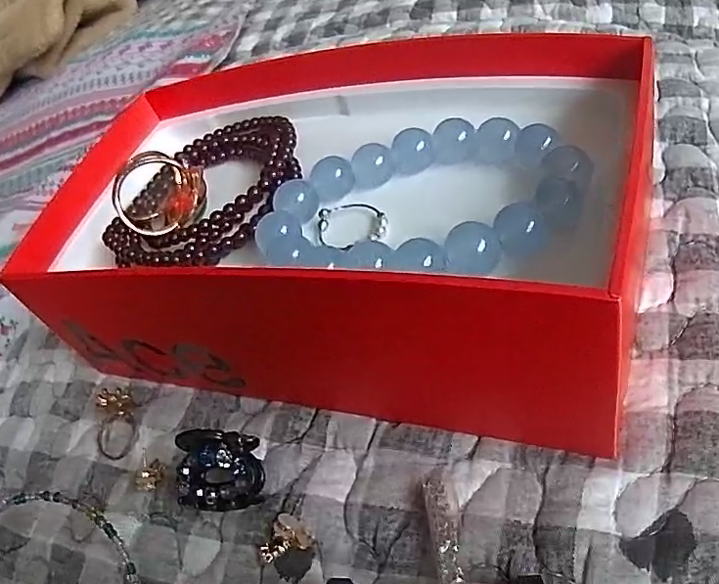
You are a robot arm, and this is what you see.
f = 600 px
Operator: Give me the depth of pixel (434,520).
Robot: I'd estimate 12.8 cm.
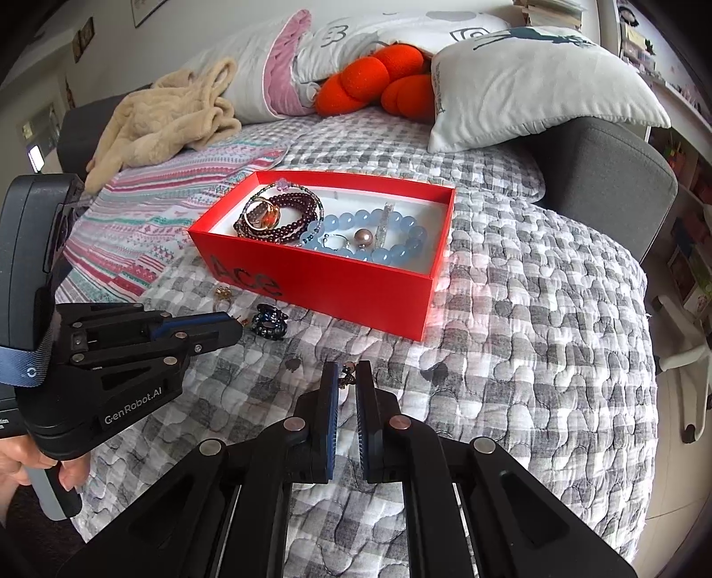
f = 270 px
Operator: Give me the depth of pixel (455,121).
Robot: I'd estimate 31.5 cm.
